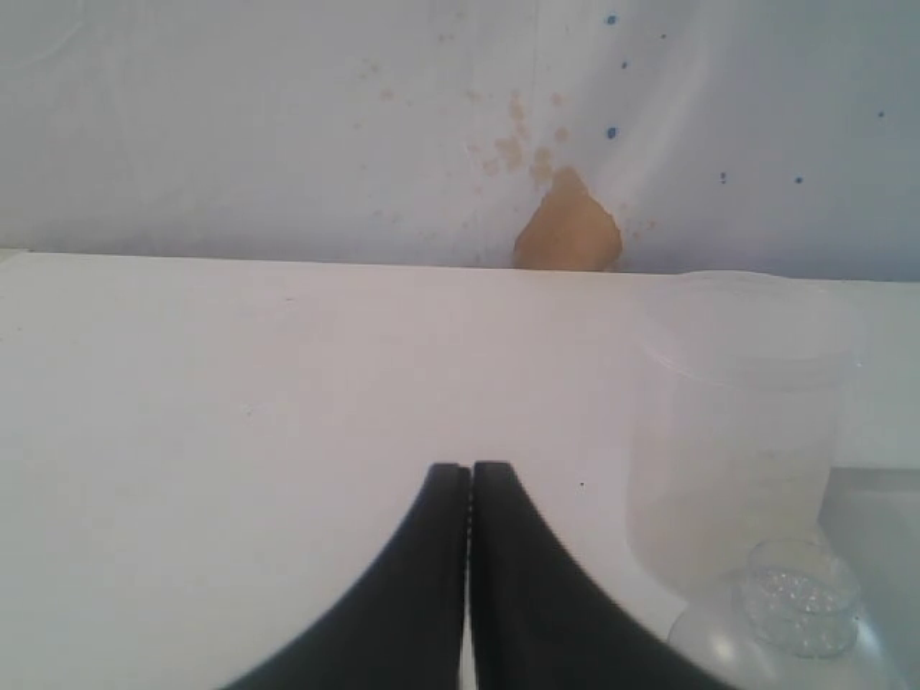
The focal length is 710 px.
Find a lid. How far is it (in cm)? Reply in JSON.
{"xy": [791, 611], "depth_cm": 27.5}
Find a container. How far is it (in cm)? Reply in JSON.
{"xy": [741, 417], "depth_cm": 29.4}
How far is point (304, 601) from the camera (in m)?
0.356
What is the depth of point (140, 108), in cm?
71.9
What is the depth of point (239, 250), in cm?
78.3
